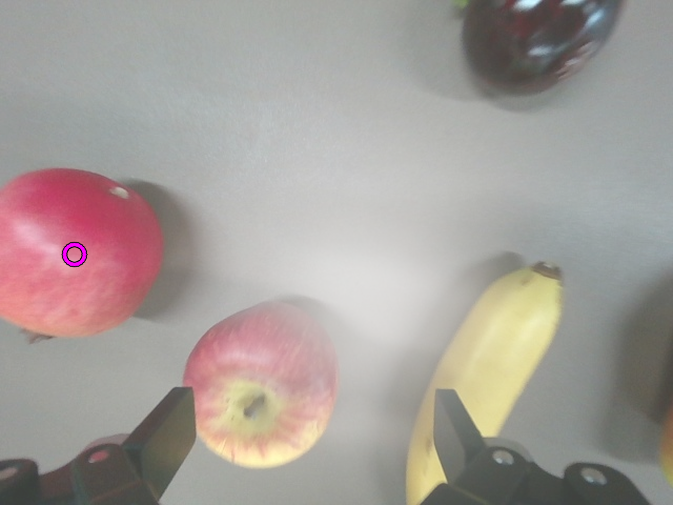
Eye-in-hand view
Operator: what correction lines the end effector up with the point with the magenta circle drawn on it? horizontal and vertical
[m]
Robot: left by 0.10 metres, then up by 0.06 metres
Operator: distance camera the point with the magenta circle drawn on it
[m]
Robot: 0.16 metres
